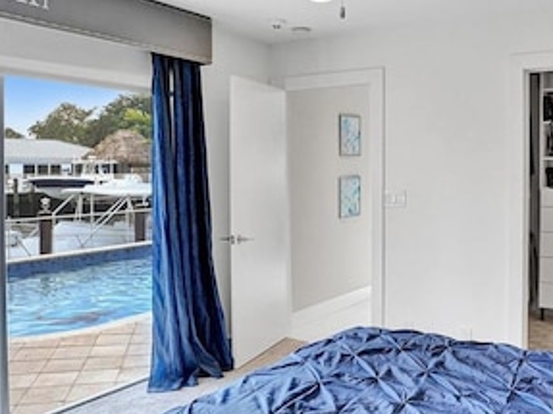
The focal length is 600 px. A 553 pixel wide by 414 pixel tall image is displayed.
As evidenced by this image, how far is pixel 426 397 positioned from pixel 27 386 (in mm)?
2719

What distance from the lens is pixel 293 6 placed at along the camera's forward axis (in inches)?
147

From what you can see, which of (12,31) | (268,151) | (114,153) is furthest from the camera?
(268,151)

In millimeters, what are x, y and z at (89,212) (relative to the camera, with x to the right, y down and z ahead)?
(-1169, 28, 3909)

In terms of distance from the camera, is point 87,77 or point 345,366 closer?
point 345,366

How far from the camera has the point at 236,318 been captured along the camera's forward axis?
14.4ft

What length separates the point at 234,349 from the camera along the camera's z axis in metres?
4.36

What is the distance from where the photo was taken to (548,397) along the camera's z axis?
6.46 feet

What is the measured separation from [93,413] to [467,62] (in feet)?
10.6

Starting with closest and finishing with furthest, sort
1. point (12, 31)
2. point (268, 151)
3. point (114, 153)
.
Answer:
point (12, 31) < point (114, 153) < point (268, 151)

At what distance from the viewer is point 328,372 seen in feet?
7.40

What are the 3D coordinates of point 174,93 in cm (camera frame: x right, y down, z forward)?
(-67, -76, 401)

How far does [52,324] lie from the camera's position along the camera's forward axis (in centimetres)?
405

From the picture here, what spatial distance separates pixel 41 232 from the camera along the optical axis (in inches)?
144

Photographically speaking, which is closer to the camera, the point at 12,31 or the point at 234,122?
the point at 12,31

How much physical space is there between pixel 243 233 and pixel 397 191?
117cm

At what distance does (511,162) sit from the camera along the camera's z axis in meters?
3.85

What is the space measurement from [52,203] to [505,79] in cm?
296

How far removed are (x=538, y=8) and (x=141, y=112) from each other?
8.73 feet

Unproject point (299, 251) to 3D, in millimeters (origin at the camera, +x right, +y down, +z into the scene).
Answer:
(216, 384, 5368)

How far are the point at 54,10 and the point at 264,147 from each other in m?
1.90

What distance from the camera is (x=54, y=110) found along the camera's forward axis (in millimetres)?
3628

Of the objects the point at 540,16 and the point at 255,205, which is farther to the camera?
the point at 255,205
